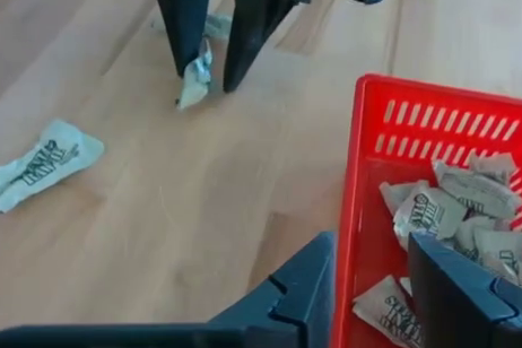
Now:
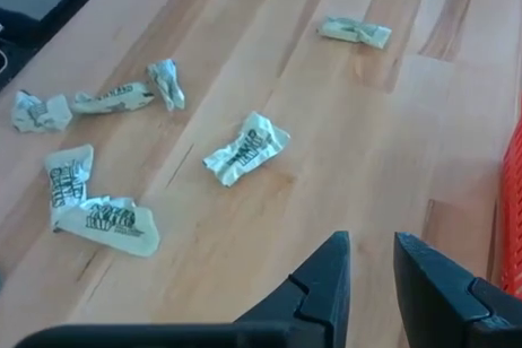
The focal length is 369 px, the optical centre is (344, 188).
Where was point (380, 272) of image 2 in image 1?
[200, 306]
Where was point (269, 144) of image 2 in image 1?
[74, 156]
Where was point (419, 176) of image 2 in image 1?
[261, 185]
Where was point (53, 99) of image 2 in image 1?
out of view
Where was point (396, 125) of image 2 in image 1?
[238, 128]
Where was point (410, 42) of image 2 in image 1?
hidden
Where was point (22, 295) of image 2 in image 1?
out of view
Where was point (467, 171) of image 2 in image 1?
[319, 175]
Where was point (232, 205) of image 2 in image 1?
[11, 237]
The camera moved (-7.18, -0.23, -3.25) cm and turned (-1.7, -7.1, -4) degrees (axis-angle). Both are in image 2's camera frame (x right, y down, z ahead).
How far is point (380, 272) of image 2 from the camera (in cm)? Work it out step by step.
Match in image 1: (200, 306)
Lens distortion: small
Without the rotation = (200, 306) rotated by (1.7, 7.1, 4) degrees = (244, 281)
Parallax in x = 244 − 380 = -136 px
Pixels from centre = 244 − 344 = -100 px
Depth = (focal length × move right − pixels from centre × move ahead) / parallax = (369 × (-7.18) − (-100) × (-3.25)) / (-136) = (-2649.42 − 325) / (-136) = -2974.42 / (-136) = 21.9 cm
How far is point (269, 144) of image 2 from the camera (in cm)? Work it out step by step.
Match in image 1: (74, 156)
Lens distortion: small
Without the rotation = (74, 156) rotated by (1.7, 7.1, 4) degrees = (141, 132)
Parallax in x = 141 − 269 = -128 px
Pixels from centre = 141 − 344 = -203 px
Depth = (focal length × move right − pixels from centre × move ahead) / parallax = (369 × (-7.18) − (-203) × (-3.25)) / (-128) = (-2649.42 − 659.75) / (-128) = -3309.17 / (-128) = 25.9 cm
